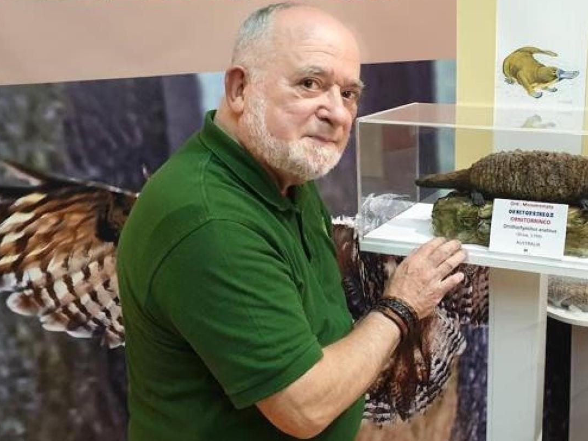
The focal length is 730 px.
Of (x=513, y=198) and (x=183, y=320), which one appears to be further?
(x=513, y=198)

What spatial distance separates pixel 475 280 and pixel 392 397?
45 centimetres

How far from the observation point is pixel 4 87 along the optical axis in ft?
4.56

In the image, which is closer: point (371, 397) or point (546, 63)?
point (546, 63)

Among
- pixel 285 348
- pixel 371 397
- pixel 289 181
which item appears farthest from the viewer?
pixel 371 397

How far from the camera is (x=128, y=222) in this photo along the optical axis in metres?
1.14

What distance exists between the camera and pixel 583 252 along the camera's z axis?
133 cm

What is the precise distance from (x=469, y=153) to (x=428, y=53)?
25.7 inches

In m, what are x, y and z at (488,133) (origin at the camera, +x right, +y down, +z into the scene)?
(0.40, -0.18, 1.49)

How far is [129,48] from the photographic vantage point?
1536mm

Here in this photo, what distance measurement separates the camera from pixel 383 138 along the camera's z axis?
1.61 meters

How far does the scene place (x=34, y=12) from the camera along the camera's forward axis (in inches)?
55.1

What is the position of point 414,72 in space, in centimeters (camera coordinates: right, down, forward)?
(34, -42, 208)

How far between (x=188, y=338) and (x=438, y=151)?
78 centimetres

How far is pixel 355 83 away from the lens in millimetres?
1183

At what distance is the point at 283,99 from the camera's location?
1.11m

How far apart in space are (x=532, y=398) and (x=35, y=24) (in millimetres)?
1297

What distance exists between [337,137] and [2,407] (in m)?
0.91

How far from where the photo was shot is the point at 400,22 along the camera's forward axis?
80.1 inches

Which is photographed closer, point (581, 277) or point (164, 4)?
point (581, 277)

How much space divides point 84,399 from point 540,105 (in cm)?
133

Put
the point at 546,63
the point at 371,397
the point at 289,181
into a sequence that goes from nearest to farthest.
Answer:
the point at 289,181 → the point at 546,63 → the point at 371,397

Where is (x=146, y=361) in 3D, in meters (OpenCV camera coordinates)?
(-0.24, 0.23, 1.18)
